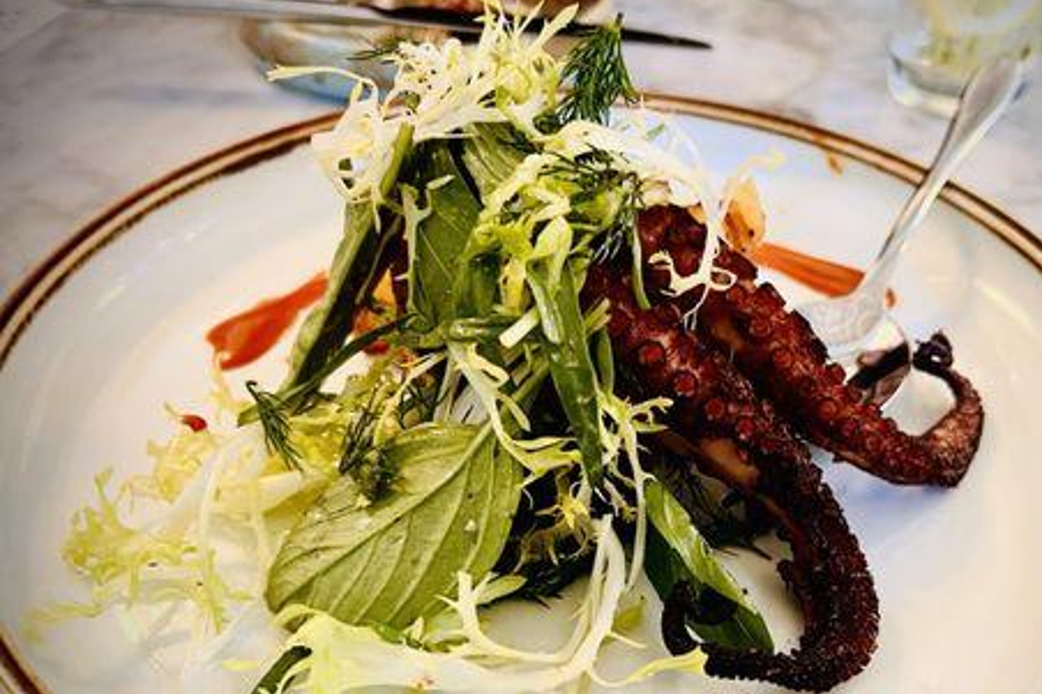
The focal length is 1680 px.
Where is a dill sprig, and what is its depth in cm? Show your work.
Location: (595, 77)
Endpoints: (579, 118), (618, 17)
Span in the image = √((618 − 579)² + (118 − 17)²) = 108 px
Actual span ≈ 2.6 cm
Distance = focal length × actual span ÷ span in the image = 1680 × 2.6 ÷ 108 = 40.4 cm
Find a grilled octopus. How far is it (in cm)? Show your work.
Location: (766, 436)
Endpoints: (660, 206), (872, 653)
Span in the image = √((872 − 660)² + (653 − 206)²) = 495 px
Actual span ≈ 11.1 cm
Distance = focal length × actual span ÷ span in the image = 1680 × 11.1 ÷ 495 = 37.7 cm
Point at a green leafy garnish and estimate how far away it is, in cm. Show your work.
Location: (353, 268)
Endpoints: (287, 388), (411, 130)
Span in the image = √((411 − 287)² + (388 − 130)²) = 286 px
Actual span ≈ 6.8 cm
Distance = focal length × actual span ÷ span in the image = 1680 × 6.8 ÷ 286 = 39.9 cm
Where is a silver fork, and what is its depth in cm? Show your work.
Location: (877, 280)
Endpoints: (833, 356), (1010, 58)
Span in the image = √((1010 − 833)² + (356 − 58)²) = 347 px
Actual span ≈ 9.8 cm
Distance = focal length × actual span ÷ span in the image = 1680 × 9.8 ÷ 347 = 47.4 cm
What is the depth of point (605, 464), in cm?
37.3
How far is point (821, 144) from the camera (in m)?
0.512
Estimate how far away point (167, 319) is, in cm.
44.9
